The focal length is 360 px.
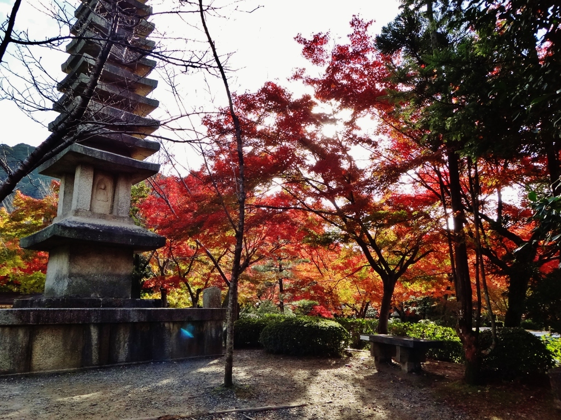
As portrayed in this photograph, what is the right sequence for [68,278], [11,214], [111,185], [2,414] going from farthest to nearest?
1. [11,214]
2. [111,185]
3. [68,278]
4. [2,414]

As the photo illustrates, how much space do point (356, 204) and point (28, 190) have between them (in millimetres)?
36183

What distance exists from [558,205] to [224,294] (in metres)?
14.8

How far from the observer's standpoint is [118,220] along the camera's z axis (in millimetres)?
9234

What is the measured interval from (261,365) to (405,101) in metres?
6.57

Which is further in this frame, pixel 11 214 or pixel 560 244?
pixel 11 214

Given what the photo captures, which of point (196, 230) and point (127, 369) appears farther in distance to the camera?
point (196, 230)

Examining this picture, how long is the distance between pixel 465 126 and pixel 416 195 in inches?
181

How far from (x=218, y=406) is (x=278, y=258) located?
11.3m

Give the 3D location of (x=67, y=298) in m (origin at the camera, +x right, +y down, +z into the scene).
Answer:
(-4.53, 1.88, 7.75)

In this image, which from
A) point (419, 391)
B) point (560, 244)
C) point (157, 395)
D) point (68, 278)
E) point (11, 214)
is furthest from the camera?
point (11, 214)

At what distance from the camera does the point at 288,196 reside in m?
11.0

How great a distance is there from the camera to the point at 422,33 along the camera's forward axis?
769 centimetres

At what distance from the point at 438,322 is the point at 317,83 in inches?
724

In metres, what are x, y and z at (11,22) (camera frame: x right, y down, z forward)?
(-1.97, -1.37, 2.66)

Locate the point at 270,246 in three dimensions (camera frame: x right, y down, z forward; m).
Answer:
(-0.41, 1.57, 15.55)

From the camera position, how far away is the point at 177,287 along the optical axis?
1500 cm

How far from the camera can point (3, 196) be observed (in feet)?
9.25

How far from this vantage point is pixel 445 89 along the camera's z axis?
584 centimetres

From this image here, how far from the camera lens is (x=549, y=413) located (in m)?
5.12

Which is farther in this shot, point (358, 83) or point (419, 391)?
point (358, 83)

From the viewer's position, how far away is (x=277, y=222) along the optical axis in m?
11.3

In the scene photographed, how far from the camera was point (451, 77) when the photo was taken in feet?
18.0
